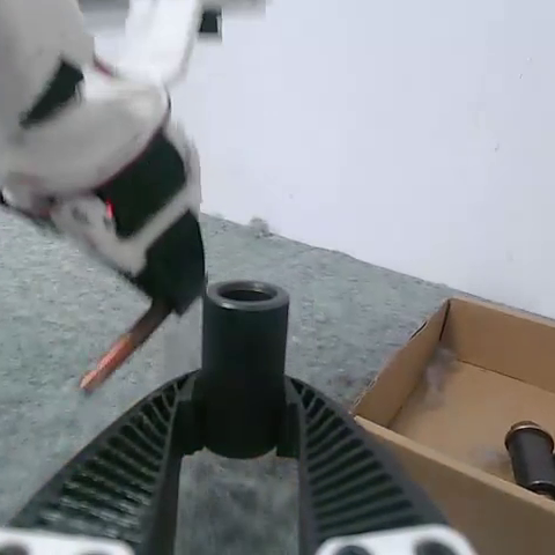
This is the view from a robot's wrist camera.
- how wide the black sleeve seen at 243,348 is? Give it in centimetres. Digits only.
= 1.8
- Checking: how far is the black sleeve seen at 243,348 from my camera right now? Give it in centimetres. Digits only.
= 10.8
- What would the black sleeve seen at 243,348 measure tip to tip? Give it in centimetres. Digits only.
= 3.9
